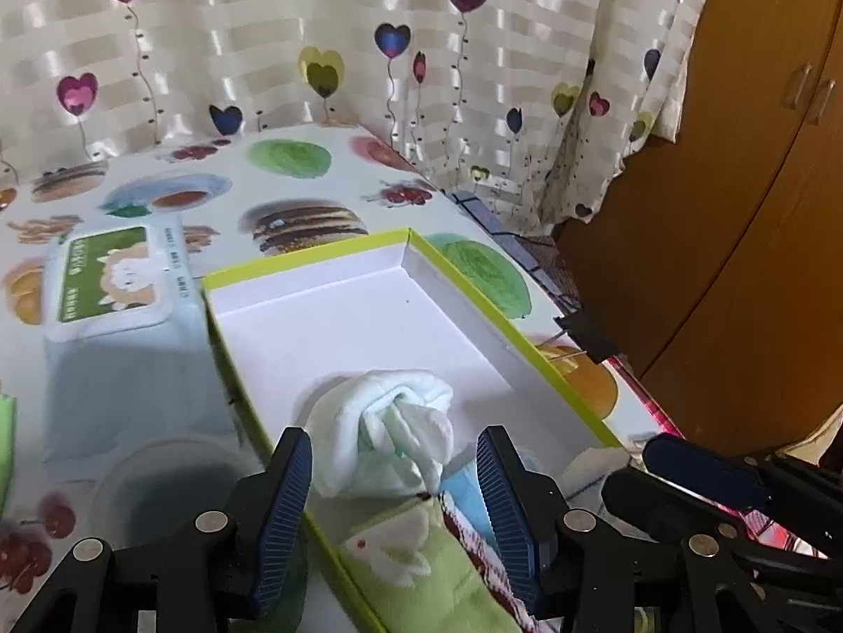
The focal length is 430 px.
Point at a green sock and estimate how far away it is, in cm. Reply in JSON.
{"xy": [449, 608], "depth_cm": 13.3}
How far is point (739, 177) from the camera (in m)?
0.600
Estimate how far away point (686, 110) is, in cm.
64.9
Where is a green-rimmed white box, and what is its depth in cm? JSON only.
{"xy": [337, 320], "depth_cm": 27.4}
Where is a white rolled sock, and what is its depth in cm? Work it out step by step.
Pixel: (386, 432)
Opposite edges: (378, 370), (378, 497)
Apparent span = 497 − 370 = 127 px
Physical span ≈ 5.3 cm
Distance from the camera = focal length × physical span ÷ apparent span = 430 × 5.3 ÷ 127 = 17.9 cm
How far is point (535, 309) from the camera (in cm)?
32.5
